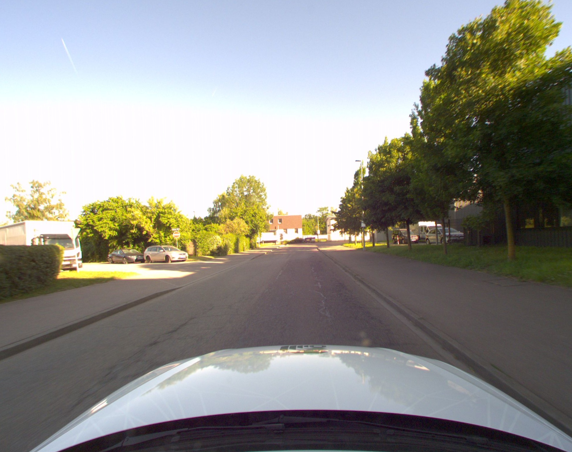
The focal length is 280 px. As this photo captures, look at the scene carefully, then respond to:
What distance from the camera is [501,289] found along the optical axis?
647 cm

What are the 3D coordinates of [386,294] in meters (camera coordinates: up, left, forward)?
(-1.72, -2.56, 6.99)

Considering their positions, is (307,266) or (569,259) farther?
(307,266)

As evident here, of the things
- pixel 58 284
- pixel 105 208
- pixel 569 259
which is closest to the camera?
pixel 569 259

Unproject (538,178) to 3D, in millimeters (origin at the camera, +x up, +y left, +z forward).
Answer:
(1426, -7747, 8382)

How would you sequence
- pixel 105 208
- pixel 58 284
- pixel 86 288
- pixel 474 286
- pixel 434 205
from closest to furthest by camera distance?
pixel 474 286, pixel 86 288, pixel 58 284, pixel 434 205, pixel 105 208

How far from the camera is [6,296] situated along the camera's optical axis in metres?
9.08

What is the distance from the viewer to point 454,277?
28.5 feet

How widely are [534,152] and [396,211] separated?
8.96m

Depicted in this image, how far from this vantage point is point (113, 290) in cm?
1025

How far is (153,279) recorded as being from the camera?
13.5 meters

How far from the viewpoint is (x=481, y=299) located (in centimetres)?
577

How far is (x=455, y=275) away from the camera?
29.1ft

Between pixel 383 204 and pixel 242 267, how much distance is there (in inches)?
379

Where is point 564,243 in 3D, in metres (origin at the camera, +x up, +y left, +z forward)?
(-0.85, -13.45, 12.97)

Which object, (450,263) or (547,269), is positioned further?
(450,263)

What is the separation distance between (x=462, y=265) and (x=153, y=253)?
23041 mm

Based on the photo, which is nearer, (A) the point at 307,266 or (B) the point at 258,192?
(A) the point at 307,266

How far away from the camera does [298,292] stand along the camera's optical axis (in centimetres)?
815

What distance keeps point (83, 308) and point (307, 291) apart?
227 inches

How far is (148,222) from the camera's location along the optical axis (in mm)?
28493

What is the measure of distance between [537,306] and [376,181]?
45.8ft

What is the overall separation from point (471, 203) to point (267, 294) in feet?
29.7
